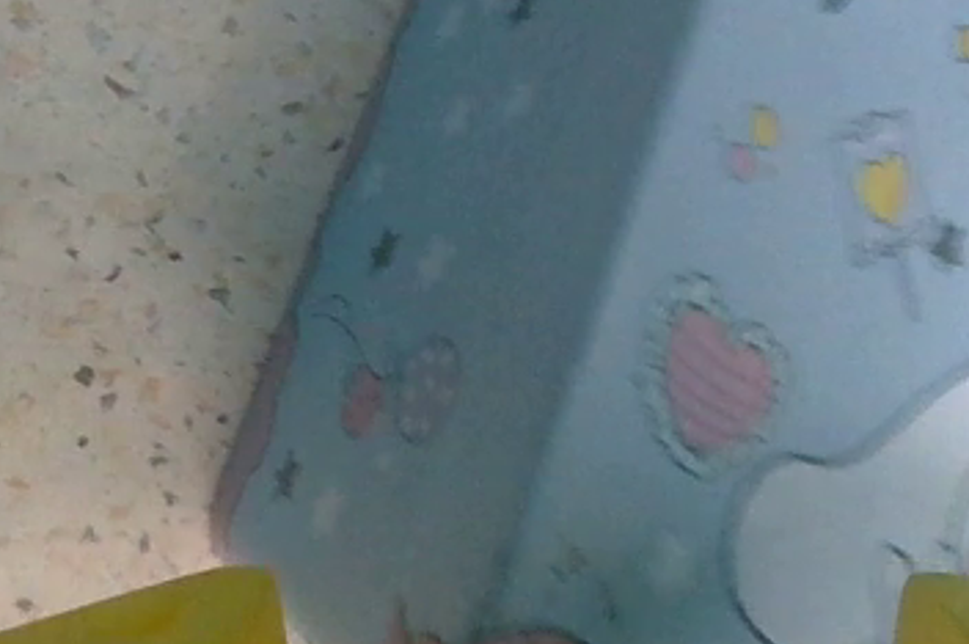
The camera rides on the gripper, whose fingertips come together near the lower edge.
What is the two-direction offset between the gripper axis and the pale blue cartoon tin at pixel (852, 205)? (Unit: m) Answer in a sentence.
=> The in-plane displacement from the gripper axis to the pale blue cartoon tin at pixel (852, 205) amounts to 0.026 m right and 0.027 m up.
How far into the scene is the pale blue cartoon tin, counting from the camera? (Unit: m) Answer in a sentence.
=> From the lens, the pale blue cartoon tin is about 0.107 m away.
